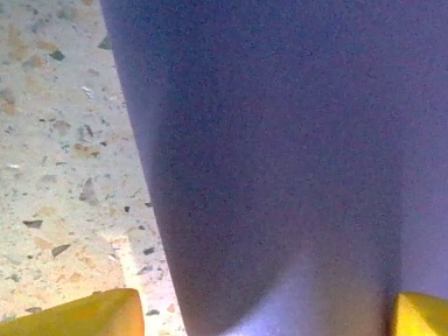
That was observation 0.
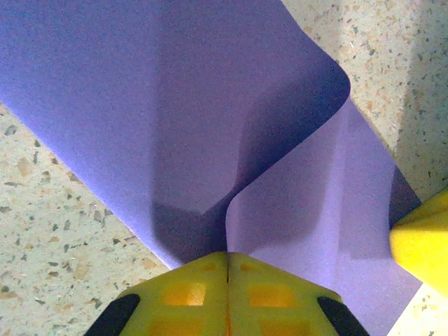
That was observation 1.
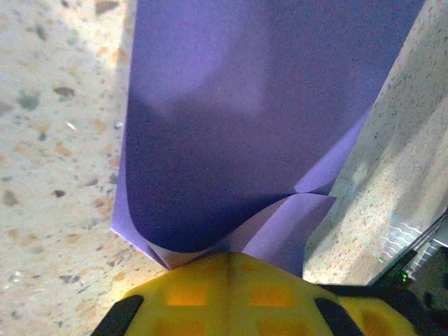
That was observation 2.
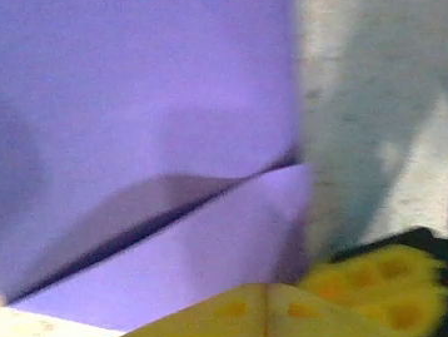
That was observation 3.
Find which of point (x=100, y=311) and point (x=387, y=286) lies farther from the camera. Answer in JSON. {"answer": "point (x=387, y=286)"}
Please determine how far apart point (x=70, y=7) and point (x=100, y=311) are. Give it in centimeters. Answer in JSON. {"answer_cm": 7.3}
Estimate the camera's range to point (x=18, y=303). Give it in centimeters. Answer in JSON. {"answer_cm": 11.2}
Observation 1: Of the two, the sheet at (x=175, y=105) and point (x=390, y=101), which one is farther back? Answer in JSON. {"answer": "point (x=390, y=101)"}
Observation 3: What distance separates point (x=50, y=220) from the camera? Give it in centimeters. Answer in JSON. {"answer_cm": 11.3}
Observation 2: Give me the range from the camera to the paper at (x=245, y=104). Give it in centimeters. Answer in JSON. {"answer_cm": 6.7}
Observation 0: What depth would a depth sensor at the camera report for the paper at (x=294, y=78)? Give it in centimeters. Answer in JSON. {"answer_cm": 8.2}
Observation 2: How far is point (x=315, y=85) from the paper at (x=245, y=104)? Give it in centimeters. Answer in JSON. {"answer_cm": 2.8}
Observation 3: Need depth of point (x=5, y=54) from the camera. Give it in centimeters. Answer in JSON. {"answer_cm": 10.0}
